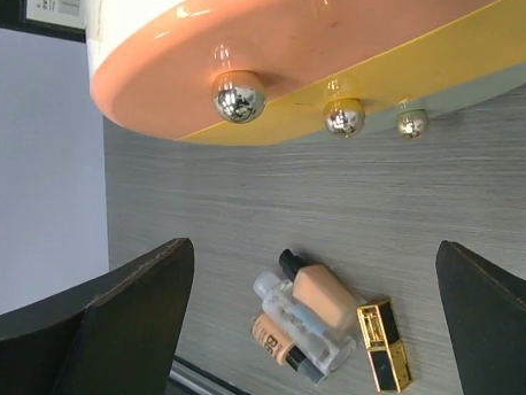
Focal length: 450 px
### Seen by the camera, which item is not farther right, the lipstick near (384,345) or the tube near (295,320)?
the tube

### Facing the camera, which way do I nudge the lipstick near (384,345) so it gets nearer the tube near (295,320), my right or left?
right

